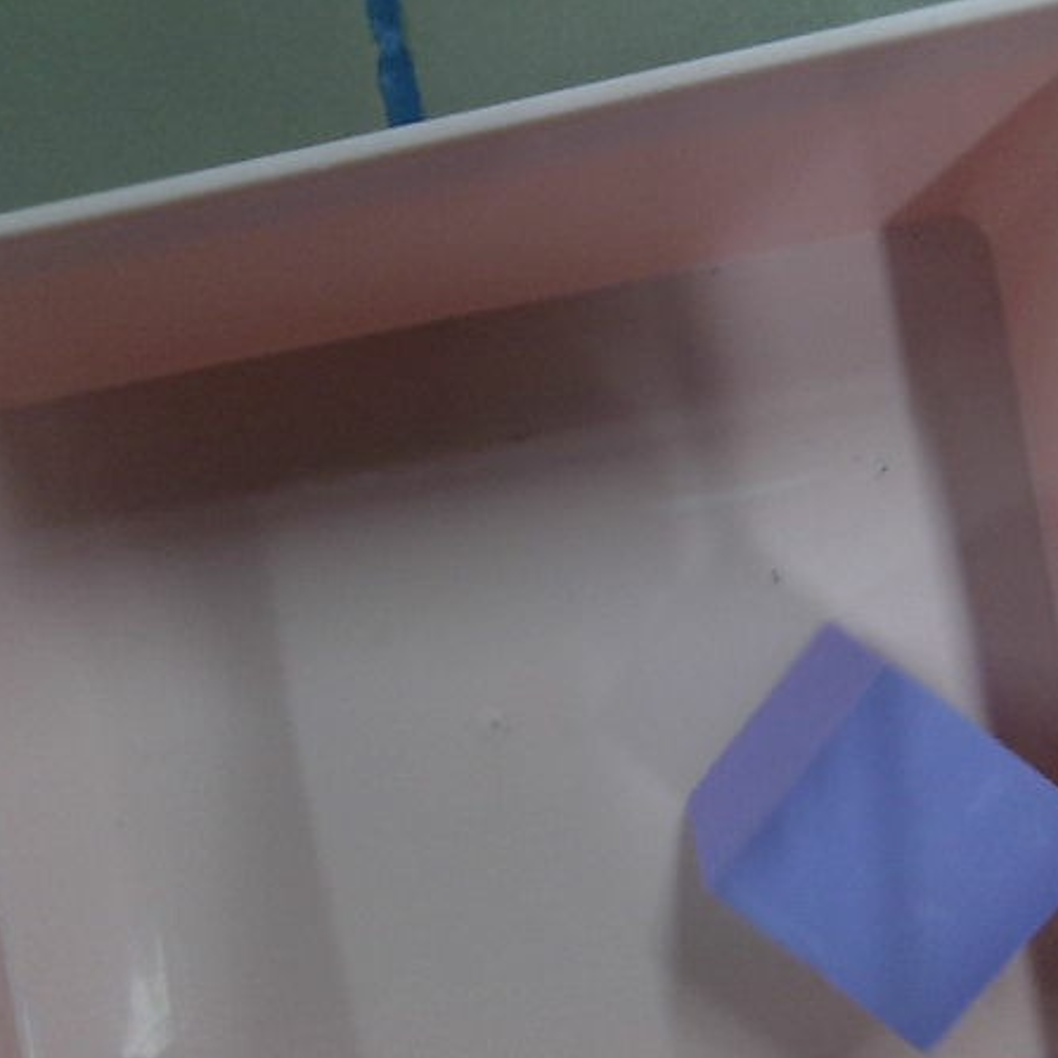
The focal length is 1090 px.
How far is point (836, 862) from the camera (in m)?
0.230
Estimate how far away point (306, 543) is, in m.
0.303
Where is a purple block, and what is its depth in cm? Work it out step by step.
Position in the image: (869, 829)
Endpoints: (796, 954), (974, 724)
Apparent size = sqrt((974 - 796)^2 + (954 - 724)^2) = 291 px
Real size ≈ 6.1 cm
Distance from the camera = focal length * real size / apparent size = 1090 * 6.1 / 291 = 22.8 cm
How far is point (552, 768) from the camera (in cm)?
29.8
